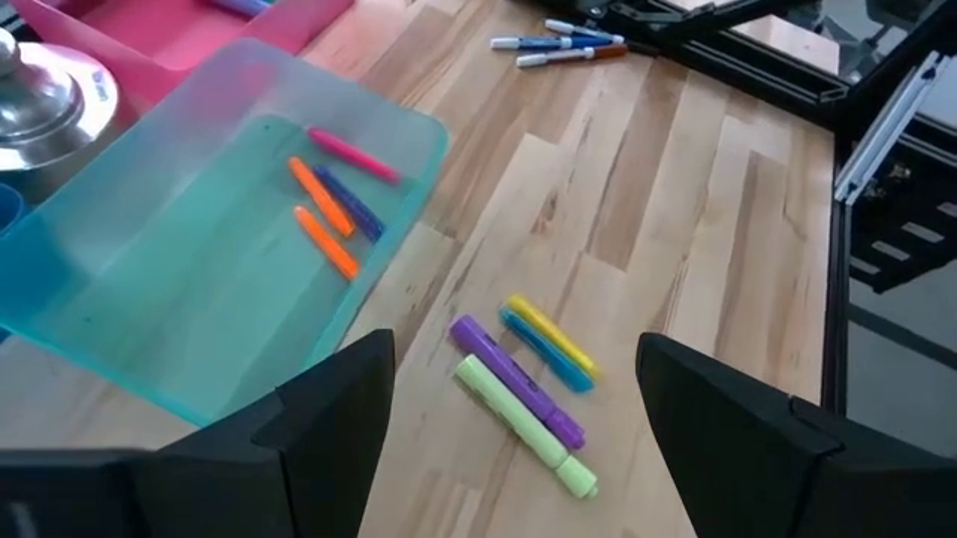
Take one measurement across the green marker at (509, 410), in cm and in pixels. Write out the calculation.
Physical size ~ 12.2 cm
Opposite edges: (462, 363), (594, 495)
Size in the image = sqrt((594 - 462)**2 + (495 - 363)**2) = 187 px
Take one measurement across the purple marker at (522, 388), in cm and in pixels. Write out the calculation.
Physical size ~ 12.1 cm
Opposite edges: (455, 321), (581, 447)
Size in the image = sqrt((581 - 455)**2 + (447 - 321)**2) = 178 px
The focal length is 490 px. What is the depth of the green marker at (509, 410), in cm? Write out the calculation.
Distance = focal length * physical size / size in the image = 490 * 12.2 / 187 = 32.0 cm
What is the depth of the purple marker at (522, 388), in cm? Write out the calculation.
Distance = focal length * physical size / size in the image = 490 * 12.1 / 178 = 33.3 cm
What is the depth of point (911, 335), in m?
1.34
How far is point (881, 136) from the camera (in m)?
0.48
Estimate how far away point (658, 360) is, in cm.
9.8
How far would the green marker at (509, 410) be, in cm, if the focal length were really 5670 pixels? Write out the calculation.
Distance = focal length * physical size / size in the image = 5670 * 12.2 / 187 = 369.9 cm
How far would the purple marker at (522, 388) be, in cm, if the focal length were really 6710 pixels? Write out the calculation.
Distance = focal length * physical size / size in the image = 6710 * 12.1 / 178 = 456.1 cm
